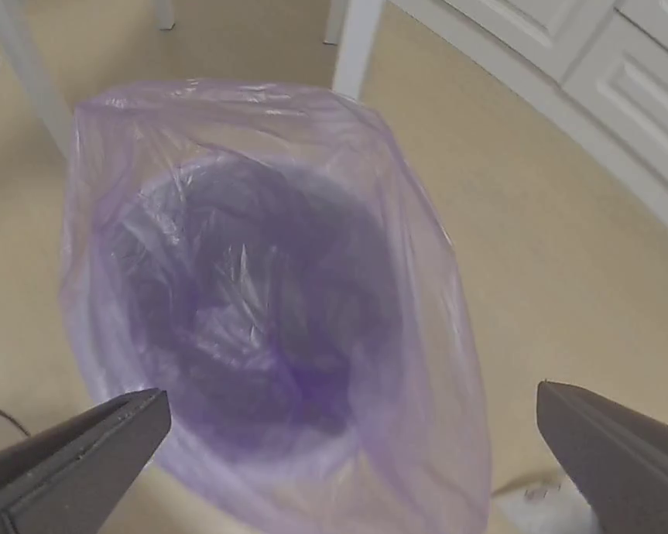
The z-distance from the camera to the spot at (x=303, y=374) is 30.3 cm.
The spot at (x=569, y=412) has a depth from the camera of 8.3 cm.
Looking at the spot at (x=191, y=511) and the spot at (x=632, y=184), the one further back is the spot at (x=632, y=184).
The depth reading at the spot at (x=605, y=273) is 57.5 cm.
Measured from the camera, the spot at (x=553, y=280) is 56.0 cm away.
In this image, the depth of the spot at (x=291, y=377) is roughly 30.8 cm.
